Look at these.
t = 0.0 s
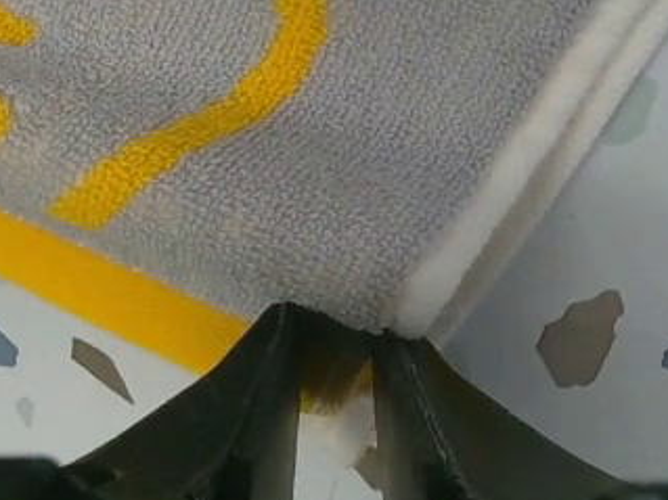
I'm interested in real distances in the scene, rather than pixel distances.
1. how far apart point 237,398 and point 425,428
approximately 0.9 inches
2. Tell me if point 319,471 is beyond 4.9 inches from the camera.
yes
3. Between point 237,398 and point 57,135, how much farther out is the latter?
approximately 1.8 inches
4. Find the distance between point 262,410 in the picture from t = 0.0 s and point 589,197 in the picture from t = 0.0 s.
approximately 2.6 inches
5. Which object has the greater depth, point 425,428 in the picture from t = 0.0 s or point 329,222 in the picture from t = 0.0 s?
point 329,222 in the picture from t = 0.0 s
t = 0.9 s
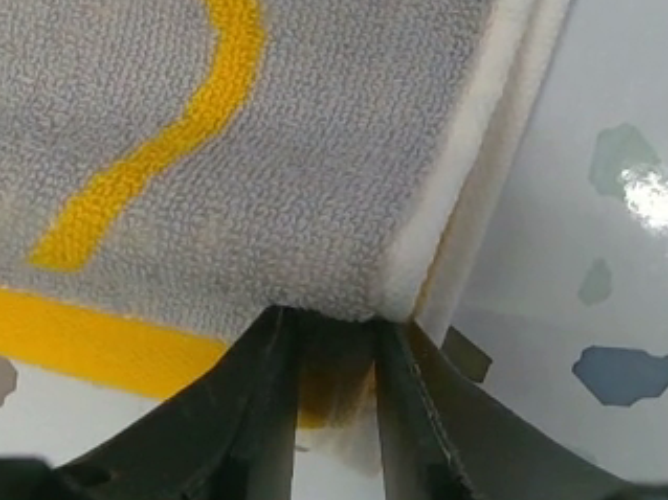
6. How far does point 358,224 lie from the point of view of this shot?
approximately 5.5 inches
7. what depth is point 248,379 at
approximately 4.2 inches
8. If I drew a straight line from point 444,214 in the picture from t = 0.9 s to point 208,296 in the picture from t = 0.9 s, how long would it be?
approximately 1.8 inches
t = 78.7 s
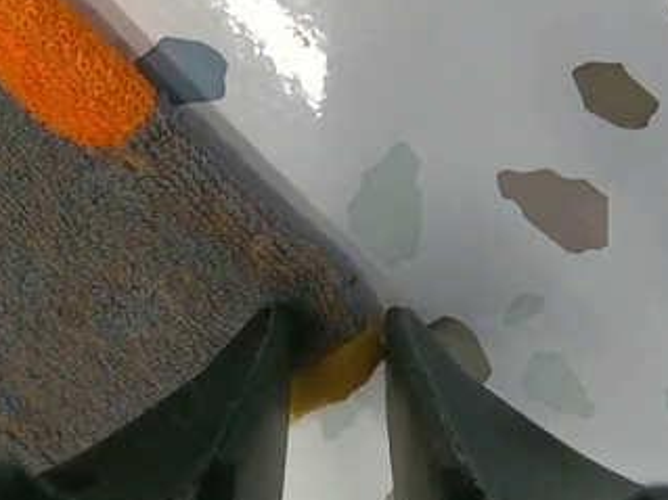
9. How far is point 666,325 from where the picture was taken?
approximately 5.6 inches
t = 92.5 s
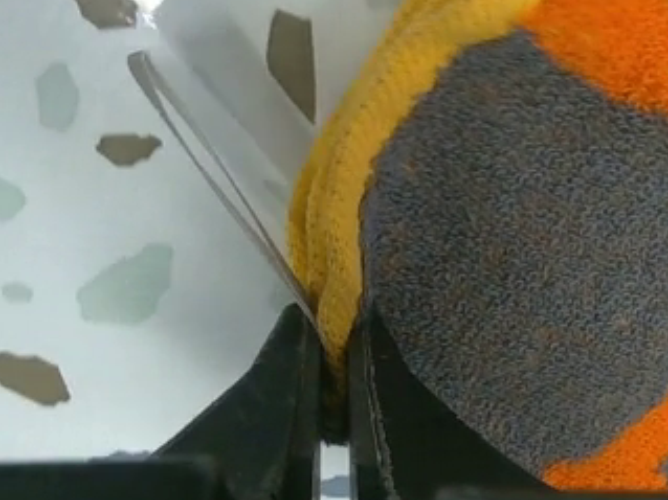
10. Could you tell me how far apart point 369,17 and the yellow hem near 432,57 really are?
approximately 0.5 inches
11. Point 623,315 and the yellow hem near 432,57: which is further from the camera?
point 623,315
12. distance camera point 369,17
approximately 5.0 inches
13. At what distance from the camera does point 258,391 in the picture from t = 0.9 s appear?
approximately 4.0 inches
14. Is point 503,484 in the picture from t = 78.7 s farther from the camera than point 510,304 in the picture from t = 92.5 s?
no
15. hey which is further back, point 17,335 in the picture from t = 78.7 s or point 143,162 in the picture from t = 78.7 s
point 17,335 in the picture from t = 78.7 s
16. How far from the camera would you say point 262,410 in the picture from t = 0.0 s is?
approximately 3.9 inches
